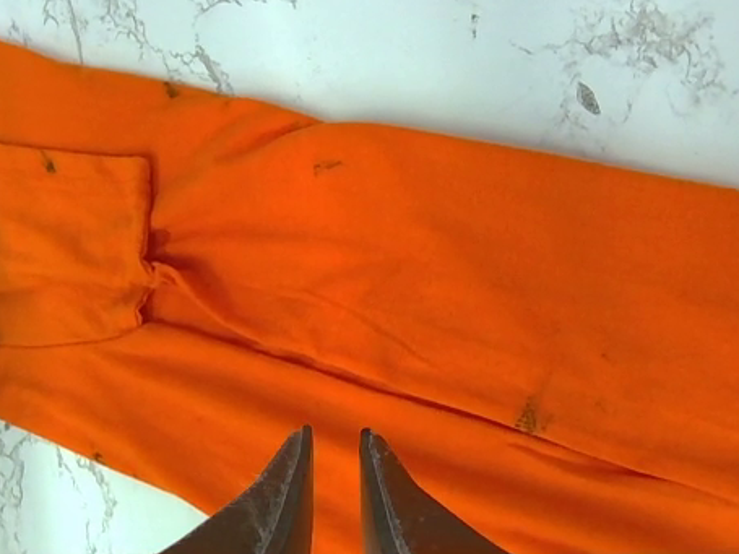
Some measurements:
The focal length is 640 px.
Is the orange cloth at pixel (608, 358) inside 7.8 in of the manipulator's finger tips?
yep
